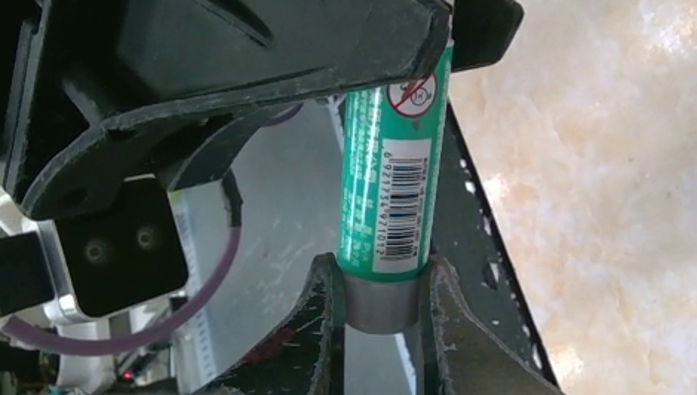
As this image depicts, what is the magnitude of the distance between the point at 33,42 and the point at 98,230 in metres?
0.081

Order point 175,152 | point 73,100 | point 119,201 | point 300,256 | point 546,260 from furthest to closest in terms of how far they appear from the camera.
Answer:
point 300,256
point 546,260
point 119,201
point 175,152
point 73,100

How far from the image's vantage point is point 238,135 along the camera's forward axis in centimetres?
18.6

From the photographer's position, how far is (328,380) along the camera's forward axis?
80 mm

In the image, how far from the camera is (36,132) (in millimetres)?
153

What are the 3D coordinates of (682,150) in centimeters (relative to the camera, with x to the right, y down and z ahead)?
(17.9, -2.5, 32.7)

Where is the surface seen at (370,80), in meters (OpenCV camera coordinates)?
(0.004, -0.020, 0.108)

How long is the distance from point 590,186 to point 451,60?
29.1 cm

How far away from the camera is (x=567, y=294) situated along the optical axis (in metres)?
0.387

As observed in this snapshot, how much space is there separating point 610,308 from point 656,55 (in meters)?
0.146

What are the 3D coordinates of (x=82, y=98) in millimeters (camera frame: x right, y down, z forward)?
(-57, -22, 144)

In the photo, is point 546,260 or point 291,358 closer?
point 291,358

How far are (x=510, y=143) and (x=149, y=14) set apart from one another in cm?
32.8

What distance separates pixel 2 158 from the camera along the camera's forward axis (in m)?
0.163

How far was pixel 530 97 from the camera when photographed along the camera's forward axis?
0.414 metres

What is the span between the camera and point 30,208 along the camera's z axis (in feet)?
0.517

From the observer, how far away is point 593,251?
0.372m

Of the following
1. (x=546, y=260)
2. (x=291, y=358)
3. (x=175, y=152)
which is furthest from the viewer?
(x=546, y=260)

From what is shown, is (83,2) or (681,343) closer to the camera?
(83,2)

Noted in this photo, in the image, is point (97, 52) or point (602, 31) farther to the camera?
point (602, 31)

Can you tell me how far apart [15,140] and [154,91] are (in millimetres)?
41

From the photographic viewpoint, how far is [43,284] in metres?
0.202

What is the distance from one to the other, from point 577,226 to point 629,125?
6.9 centimetres
